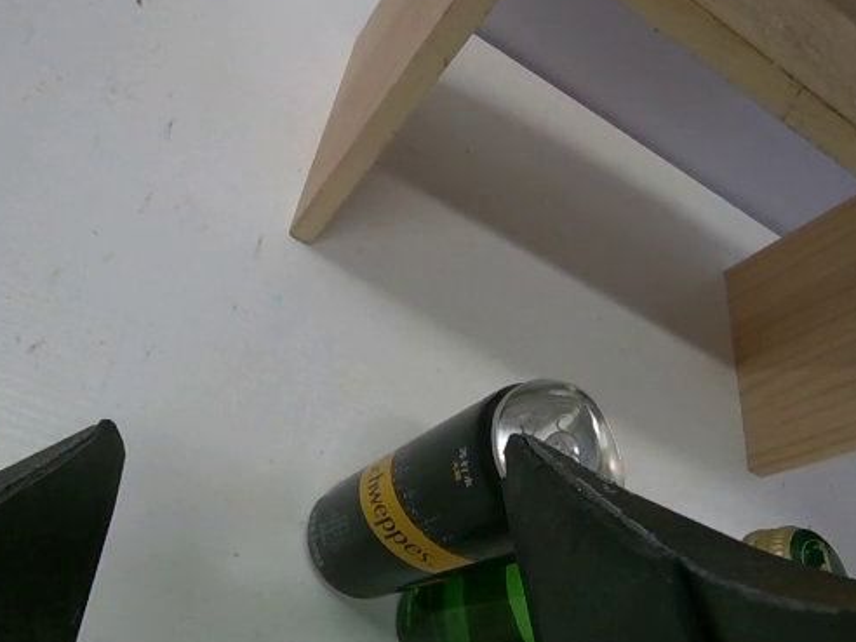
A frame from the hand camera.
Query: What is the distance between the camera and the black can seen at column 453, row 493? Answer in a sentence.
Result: It's about 22.2 cm away.
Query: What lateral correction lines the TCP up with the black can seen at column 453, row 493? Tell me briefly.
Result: Something like 4.4 cm right.
